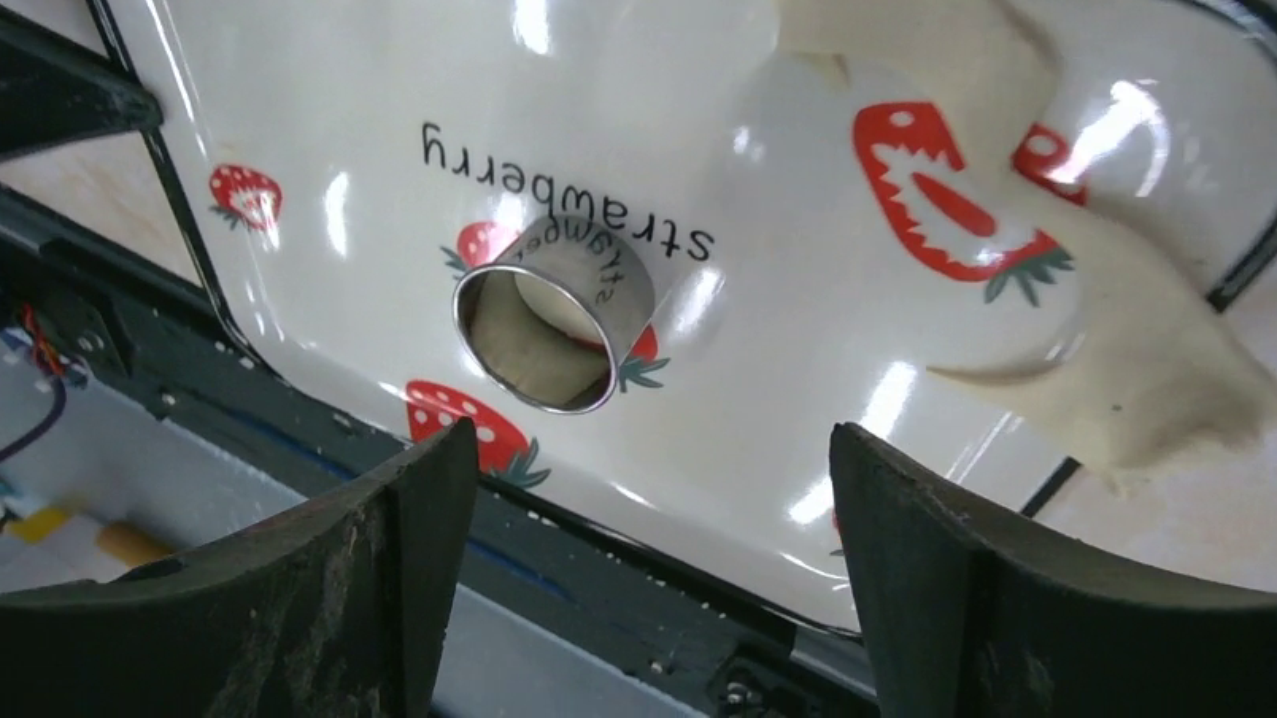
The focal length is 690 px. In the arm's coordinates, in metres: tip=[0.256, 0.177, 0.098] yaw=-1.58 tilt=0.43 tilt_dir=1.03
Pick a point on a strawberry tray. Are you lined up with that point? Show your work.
Strawberry tray: pixel (380, 67)
Spot straight below the gripper: (758, 255)
Offset right in the image: about -0.130 m
Offset up in the image: about 0.042 m
Image right, in the arm's axes = (cos(yaw), sin(yaw)) = (cos(-1.58), sin(-1.58)) = (-0.009, -1.000)
Image up, in the arm's axes = (-sin(yaw), cos(yaw)) = (1.000, -0.009)
Move = offset right * image right + offset up * image up = -0.130 * (-0.009, -1.000) + 0.042 * (1.000, -0.009) = (0.043, 0.130) m
Target = tip + move = (0.256, 0.177) + (0.043, 0.130) = (0.299, 0.307) m
Distance to move = sqrt(0.043^2 + 0.130^2) = 0.137 m
Lined up (within 0.02 m)? 0.137 >= 0.02, so no
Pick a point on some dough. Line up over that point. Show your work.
Dough: pixel (1166, 377)
Spot straight below the gripper: (758, 255)
Offset right in the image: about 0.117 m
Offset up in the image: about -0.013 m
Image right, in the arm's axes = (cos(yaw), sin(yaw)) = (cos(-1.58), sin(-1.58)) = (-0.009, -1.000)
Image up, in the arm's axes = (-sin(yaw), cos(yaw)) = (1.000, -0.009)
Move = offset right * image right + offset up * image up = 0.117 * (-0.009, -1.000) + (-0.013) * (1.000, -0.009) = (-0.014, -0.117) m
Target = tip + move = (0.256, 0.177) + (-0.014, -0.117) = (0.242, 0.060) m
Distance to move = sqrt((-0.014)^2 + (-0.117)^2) = 0.118 m
Lined up before moving (within 0.02 m)? 0.118 >= 0.02, so no
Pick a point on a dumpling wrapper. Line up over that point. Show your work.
Dumpling wrapper: pixel (523, 345)
Spot straight below the gripper: (758, 255)
Offset right in the image: about -0.080 m
Offset up in the image: about -0.047 m
Image right, in the arm's axes = (cos(yaw), sin(yaw)) = (cos(-1.58), sin(-1.58)) = (-0.009, -1.000)
Image up, in the arm's axes = (-sin(yaw), cos(yaw)) = (1.000, -0.009)
Move = offset right * image right + offset up * image up = -0.080 * (-0.009, -1.000) + (-0.047) * (1.000, -0.009) = (-0.046, 0.080) m
Target = tip + move = (0.256, 0.177) + (-0.046, 0.080) = (0.210, 0.257) m
Distance to move = sqrt((-0.046)^2 + 0.080^2) = 0.092 m
Lined up before moving (within 0.02 m)? 0.092 >= 0.02, so no
